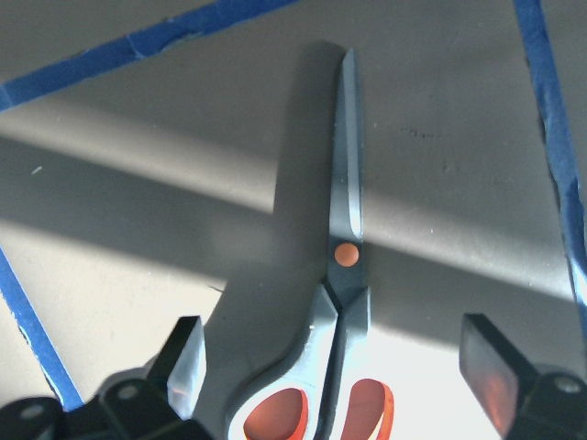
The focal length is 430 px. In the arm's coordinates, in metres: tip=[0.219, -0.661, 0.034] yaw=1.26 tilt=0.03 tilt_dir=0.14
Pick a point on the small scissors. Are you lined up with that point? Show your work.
Small scissors: pixel (345, 275)
Going straight down, the gripper lands at: (328, 299)
Gap right in the picture ≈ 0.007 m
Gap up in the picture ≈ 0.010 m
Picture right, in the arm's axes = (cos(yaw), sin(yaw)) = (cos(1.26), sin(1.26)) = (0.306, 0.952)
Picture up, in the arm's axes = (-sin(yaw), cos(yaw)) = (-0.952, 0.306)
Move = gap right × picture right + gap up × picture up = 0.007 × (0.306, 0.952) + 0.010 × (-0.952, 0.306) = (-0.007, 0.010) m
New position = tip + move = (0.219, -0.661) + (-0.007, 0.010) = (0.212, -0.651) m
Length of the move = √((-0.007)² + 0.010²) = 0.012 m
Lined up (within 0.02 m)? 0.012 < 0.02, so yes
